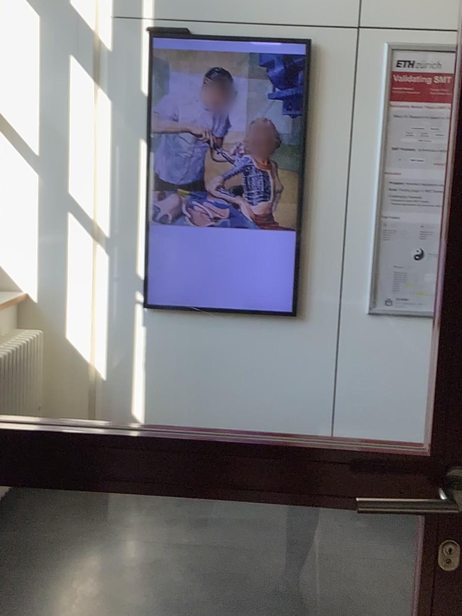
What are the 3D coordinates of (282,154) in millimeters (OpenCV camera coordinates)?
(239, -700, 3751)

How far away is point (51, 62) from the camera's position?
3787 millimetres

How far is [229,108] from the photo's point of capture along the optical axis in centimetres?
373

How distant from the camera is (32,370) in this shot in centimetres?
398

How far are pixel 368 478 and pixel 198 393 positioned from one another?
111 inches

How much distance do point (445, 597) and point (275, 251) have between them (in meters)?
2.70

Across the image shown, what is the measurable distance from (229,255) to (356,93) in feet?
3.07

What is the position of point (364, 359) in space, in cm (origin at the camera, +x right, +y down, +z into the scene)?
(63, 24, 390)

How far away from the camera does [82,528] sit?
11.2ft

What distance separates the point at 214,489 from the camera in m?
1.23

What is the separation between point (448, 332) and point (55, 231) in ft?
9.86

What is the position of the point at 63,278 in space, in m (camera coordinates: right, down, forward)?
(-0.79, -0.14, 3.94)

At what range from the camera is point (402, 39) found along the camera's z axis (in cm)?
364

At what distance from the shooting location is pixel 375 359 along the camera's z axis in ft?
12.8

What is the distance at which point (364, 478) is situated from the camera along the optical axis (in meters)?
1.18

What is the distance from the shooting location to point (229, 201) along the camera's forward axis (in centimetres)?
385
